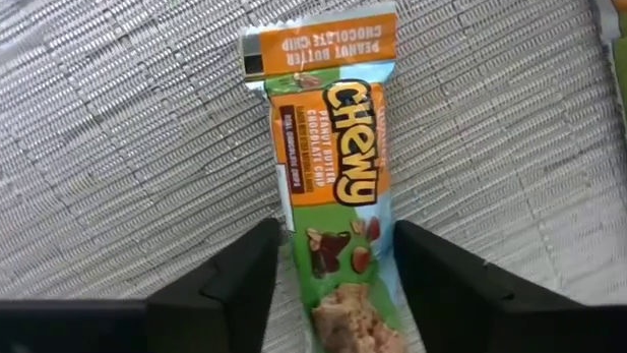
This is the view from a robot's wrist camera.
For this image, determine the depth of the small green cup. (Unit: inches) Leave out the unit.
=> Not in frame.
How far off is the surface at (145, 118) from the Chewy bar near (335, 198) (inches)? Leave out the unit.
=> 2.5
